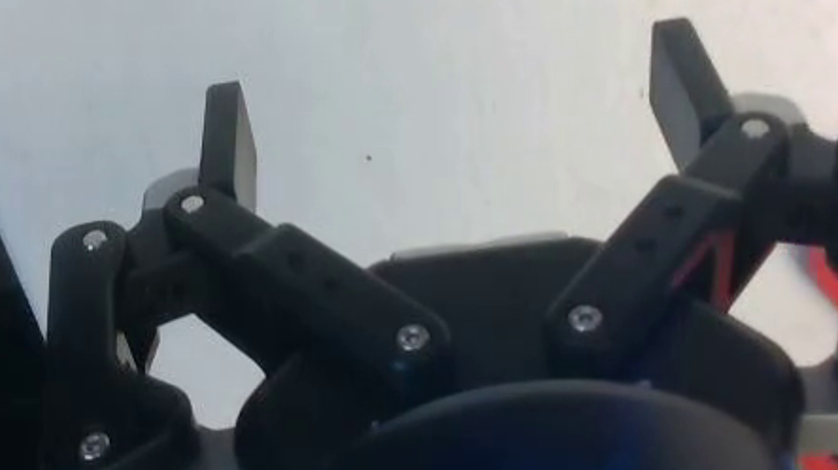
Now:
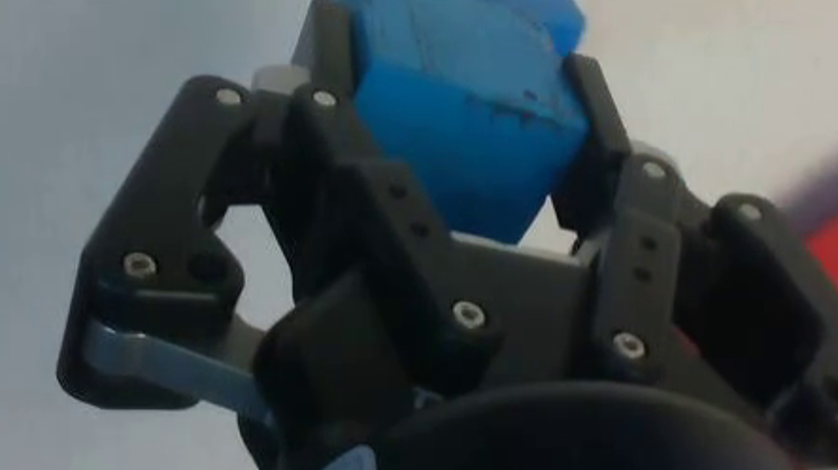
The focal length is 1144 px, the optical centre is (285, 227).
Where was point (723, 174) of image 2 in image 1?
out of view
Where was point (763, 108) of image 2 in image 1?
out of view
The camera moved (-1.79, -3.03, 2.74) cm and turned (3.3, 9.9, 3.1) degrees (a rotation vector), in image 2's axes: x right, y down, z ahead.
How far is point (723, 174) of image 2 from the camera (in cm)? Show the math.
In image 1: out of view, so can't triangulate
Depth by eye ≈ 44.2 cm
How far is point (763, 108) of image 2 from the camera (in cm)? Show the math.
In image 1: out of view, so can't triangulate
Depth by eye ≈ 42.7 cm
